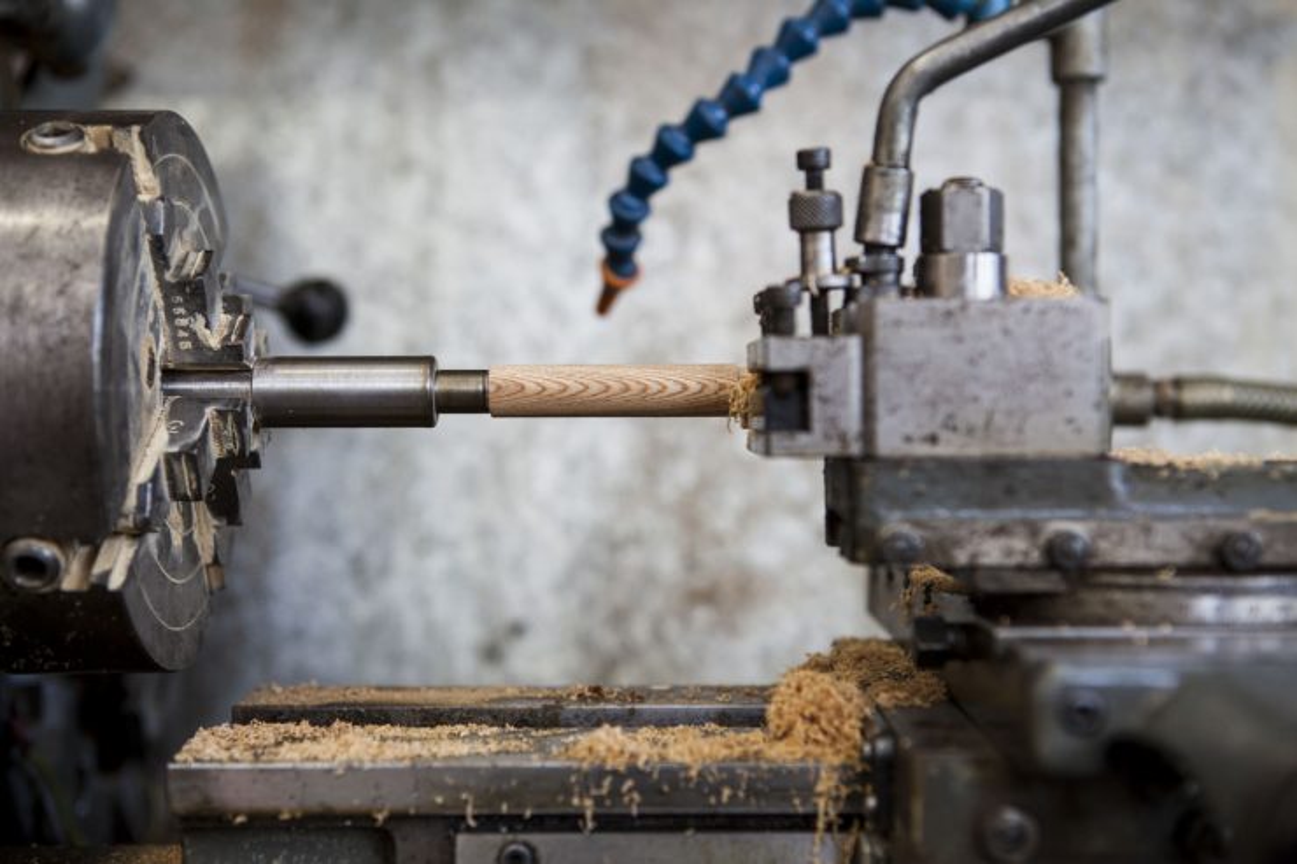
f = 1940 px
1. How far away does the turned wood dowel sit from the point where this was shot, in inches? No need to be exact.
27 in
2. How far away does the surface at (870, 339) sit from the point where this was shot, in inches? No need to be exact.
24 in
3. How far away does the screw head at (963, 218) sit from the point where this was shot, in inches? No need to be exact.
24 in
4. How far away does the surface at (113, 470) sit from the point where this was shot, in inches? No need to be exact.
24 in
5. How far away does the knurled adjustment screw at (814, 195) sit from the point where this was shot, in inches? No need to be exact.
25 in
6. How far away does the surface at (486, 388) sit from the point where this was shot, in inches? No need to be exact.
27 in
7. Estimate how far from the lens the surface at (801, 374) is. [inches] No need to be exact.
24 in
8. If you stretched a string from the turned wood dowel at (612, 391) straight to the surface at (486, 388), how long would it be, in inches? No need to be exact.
2 in
